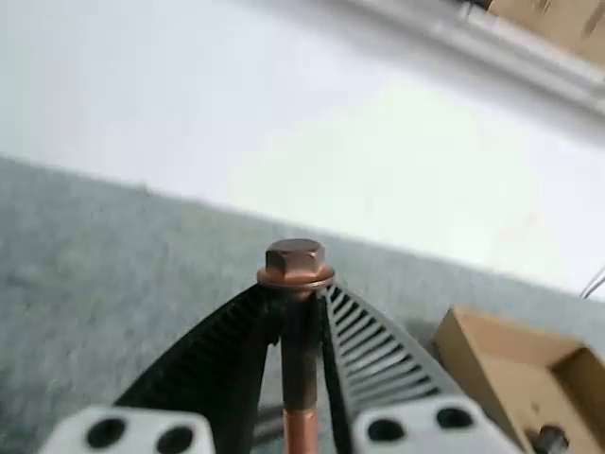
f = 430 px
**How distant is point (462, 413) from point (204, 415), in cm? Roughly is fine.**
About 5 centimetres, straight-line.

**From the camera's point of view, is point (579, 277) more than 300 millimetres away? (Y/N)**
Y.

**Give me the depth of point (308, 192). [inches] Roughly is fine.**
Depth: 19 inches.

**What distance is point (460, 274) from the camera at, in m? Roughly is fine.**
Roughly 0.54 metres.

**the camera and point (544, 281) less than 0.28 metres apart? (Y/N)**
N.

